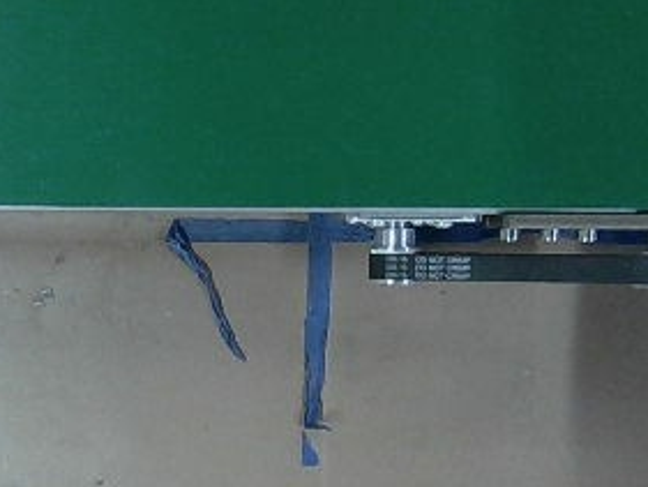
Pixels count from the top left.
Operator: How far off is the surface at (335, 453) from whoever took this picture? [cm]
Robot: 46.5 cm
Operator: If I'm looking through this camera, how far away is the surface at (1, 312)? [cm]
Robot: 44.7 cm
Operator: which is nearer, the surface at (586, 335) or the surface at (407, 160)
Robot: The surface at (407, 160)
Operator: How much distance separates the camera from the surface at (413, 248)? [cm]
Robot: 41.9 cm
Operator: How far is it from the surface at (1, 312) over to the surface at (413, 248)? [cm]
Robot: 17.6 cm
